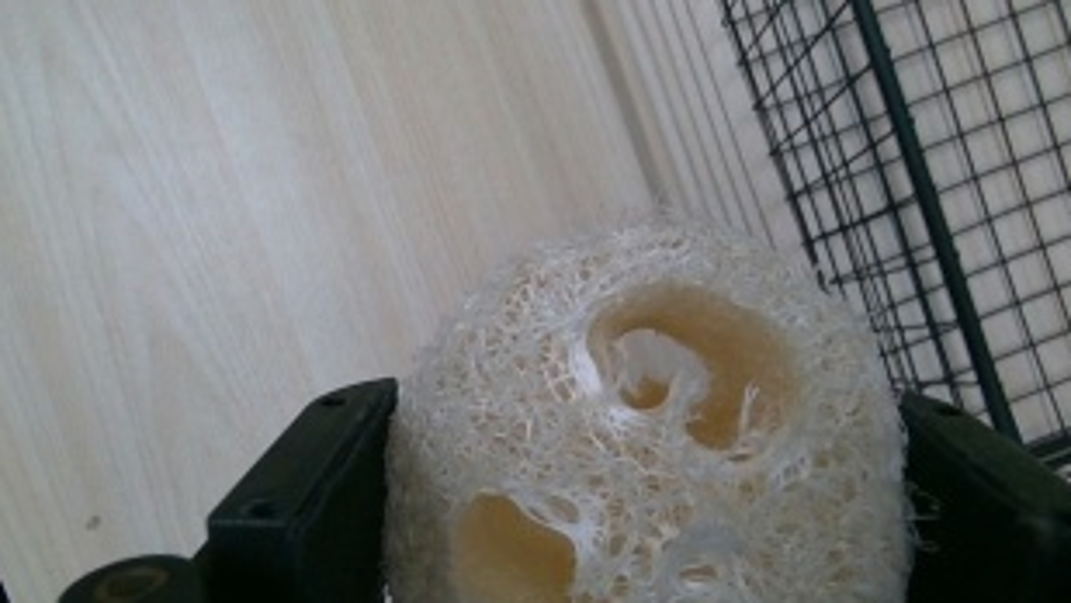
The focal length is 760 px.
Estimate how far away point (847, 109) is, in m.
0.215
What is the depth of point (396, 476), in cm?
8.6
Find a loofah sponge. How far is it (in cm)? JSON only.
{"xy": [649, 535], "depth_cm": 7.5}
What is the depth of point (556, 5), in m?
0.212
